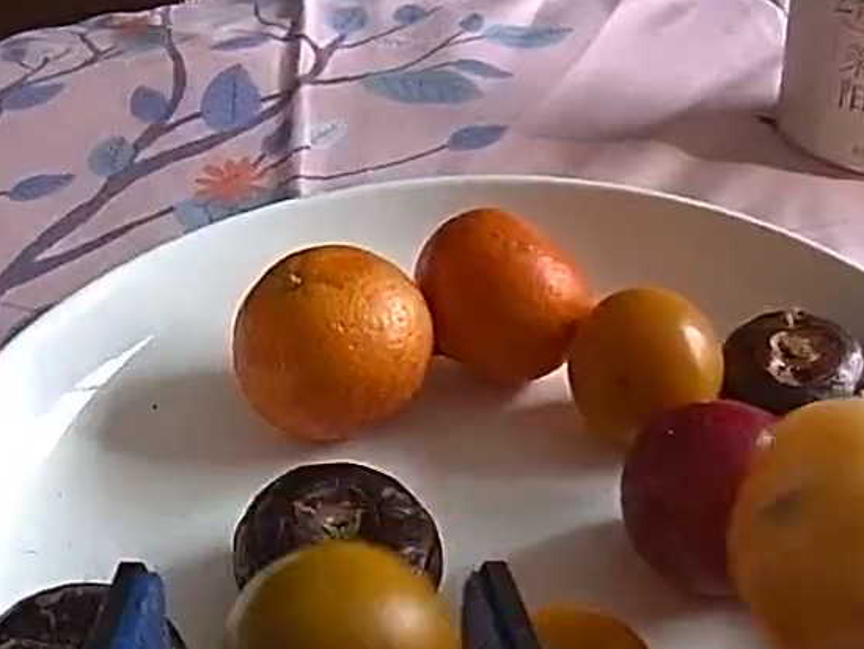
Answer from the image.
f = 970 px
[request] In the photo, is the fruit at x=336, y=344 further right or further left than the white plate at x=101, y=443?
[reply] Right
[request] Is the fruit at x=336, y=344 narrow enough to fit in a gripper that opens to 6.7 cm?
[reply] Yes
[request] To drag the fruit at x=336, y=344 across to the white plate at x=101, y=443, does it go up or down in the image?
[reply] Down
